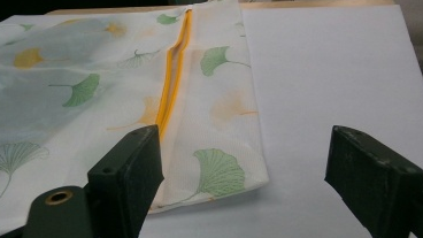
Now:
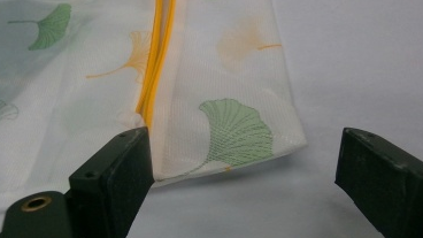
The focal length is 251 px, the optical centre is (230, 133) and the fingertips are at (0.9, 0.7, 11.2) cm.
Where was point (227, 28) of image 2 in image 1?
[218, 98]
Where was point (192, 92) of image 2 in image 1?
[189, 143]
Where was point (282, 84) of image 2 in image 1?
[255, 140]
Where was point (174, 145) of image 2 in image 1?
[173, 180]
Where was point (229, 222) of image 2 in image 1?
out of view
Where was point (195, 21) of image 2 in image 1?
[195, 91]
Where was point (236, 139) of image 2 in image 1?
[219, 177]
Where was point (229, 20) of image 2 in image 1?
[220, 92]
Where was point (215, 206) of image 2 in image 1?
[202, 228]
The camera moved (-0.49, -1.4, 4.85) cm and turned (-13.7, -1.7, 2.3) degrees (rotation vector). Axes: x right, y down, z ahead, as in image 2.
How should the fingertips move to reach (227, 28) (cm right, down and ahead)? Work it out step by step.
Same point in image 1: (218, 98)
Lens distortion: small
Corrected for the turn = (218, 98) rotated by (13.7, 1.7, -2.3) degrees = (222, 34)
Disparity in y = 34 − 28 = 6 px, too small to triangulate
Depth by eye ≈ 18.6 cm
Right of the camera = (x − centre x) × depth / focal length = (227 − 230) × 18.6 / 251 = -0.2 cm
Down from the camera = (y − centre y) × depth / focal length = (28 − 133) × 18.6 / 251 = -7.8 cm
From the fingertips = (right, down, depth) − fingertips = (-0.2, -7.8, 18.6) − (0.9, 0.7, 11.2) = (-1.1, -8.5, 7.4) cm
Between the fingers? no
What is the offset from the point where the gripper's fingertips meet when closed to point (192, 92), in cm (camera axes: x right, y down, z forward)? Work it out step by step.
Same point in image 1: (189, 143)
Lens distortion: small
Corrected for the turn = (189, 143) rotated by (13.7, 1.7, -2.3) degrees = (195, 84)
Disparity in y = 84 − 92 = -8 px, too small to triangulate
Depth by eye ≈ 15.8 cm
Right of the camera = (x − centre x) × depth / focal length = (192 − 230) × 15.8 / 251 = -2.4 cm
Down from the camera = (y − centre y) × depth / focal length = (92 − 133) × 15.8 / 251 = -2.6 cm
From the fingertips = (right, down, depth) − fingertips = (-2.4, -2.6, 15.8) − (0.9, 0.7, 11.2) = (-3.3, -3.3, 4.6) cm
Between the fingers? no
